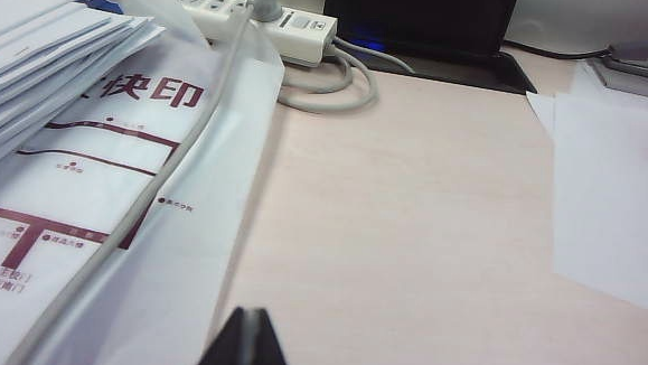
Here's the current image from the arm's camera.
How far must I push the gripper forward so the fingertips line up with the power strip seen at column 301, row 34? The approach depth from the fingertips to the power strip seen at column 301, row 34 is about 41.9 centimetres.
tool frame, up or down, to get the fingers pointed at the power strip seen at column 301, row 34 In the gripper's own frame, pointing straight at the power strip seen at column 301, row 34 requires the gripper to move down.
